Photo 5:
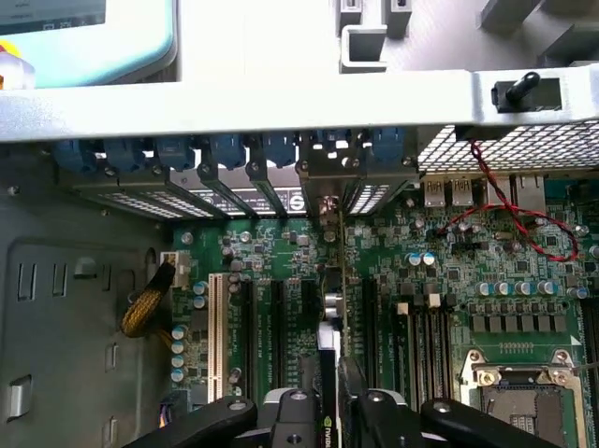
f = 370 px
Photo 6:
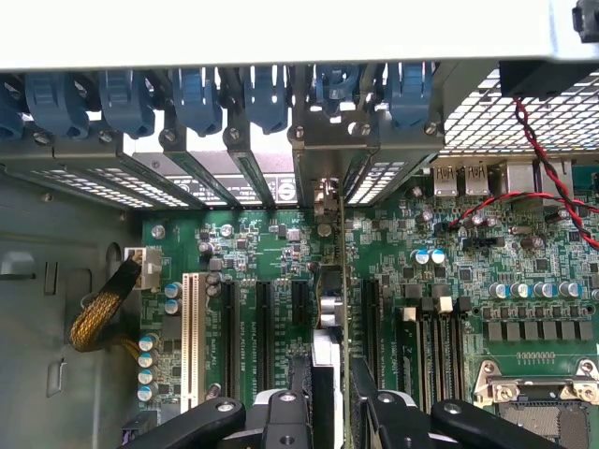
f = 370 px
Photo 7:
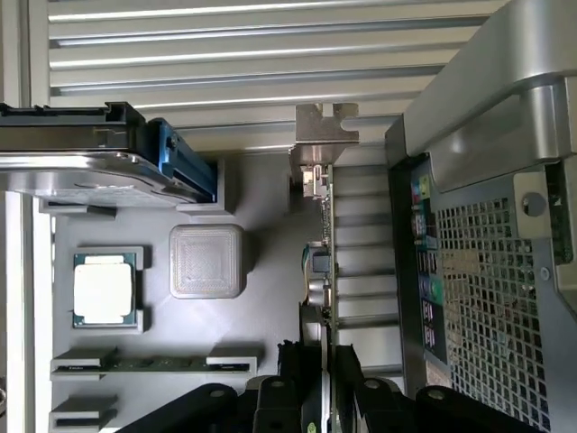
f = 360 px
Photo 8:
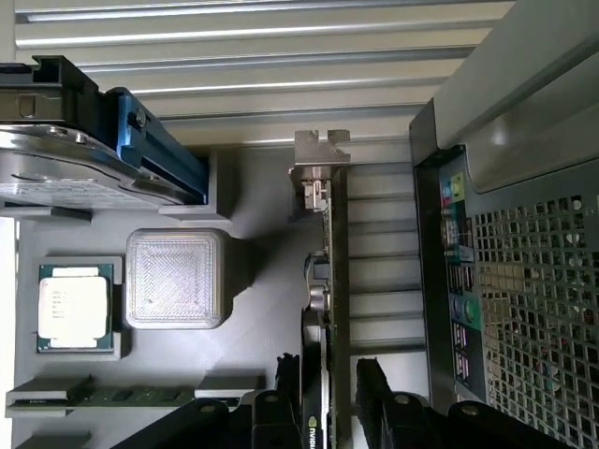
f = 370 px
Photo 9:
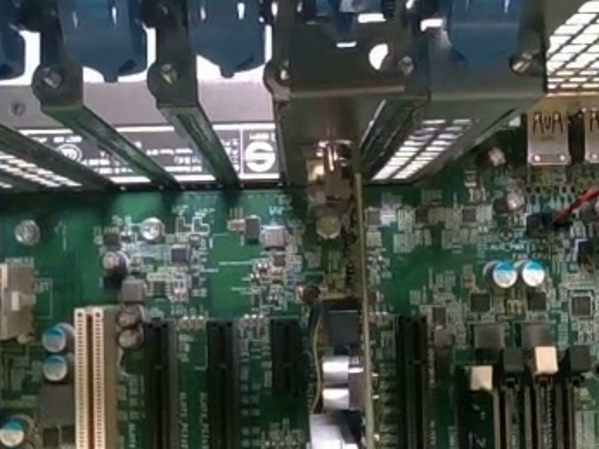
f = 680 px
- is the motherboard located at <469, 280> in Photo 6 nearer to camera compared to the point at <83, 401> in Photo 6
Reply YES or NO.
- NO.
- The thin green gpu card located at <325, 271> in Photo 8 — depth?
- 16.8 cm or so.
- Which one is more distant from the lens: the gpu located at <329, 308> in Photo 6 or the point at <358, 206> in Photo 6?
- I think the point at <358, 206> in Photo 6.
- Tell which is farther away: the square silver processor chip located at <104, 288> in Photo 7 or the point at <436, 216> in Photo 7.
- The square silver processor chip located at <104, 288> in Photo 7 is farther.
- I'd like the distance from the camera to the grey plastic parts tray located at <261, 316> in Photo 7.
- That's 27.3 cm.
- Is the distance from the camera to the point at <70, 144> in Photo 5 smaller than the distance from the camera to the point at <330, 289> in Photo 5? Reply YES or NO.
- YES.
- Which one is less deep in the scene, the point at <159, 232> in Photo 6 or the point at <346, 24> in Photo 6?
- Going with the point at <346, 24> in Photo 6.
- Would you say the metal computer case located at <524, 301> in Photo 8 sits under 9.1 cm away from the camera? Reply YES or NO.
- NO.
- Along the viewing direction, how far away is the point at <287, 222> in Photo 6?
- That's 22.2 cm.
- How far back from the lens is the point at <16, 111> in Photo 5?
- Roughly 11.2 cm.
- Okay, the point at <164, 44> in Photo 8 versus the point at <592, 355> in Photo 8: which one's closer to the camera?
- That's the point at <592, 355> in Photo 8.
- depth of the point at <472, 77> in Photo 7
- 14.6 cm or so.
